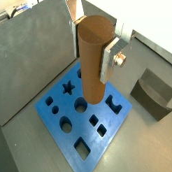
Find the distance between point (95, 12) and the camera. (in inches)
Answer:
20.0 in
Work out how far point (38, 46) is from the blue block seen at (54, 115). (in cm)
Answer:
19.8 cm
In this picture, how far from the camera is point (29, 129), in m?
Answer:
0.369 m
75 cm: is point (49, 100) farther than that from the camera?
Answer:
no
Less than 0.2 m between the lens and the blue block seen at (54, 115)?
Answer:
no
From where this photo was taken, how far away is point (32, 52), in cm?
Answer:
38.5 cm
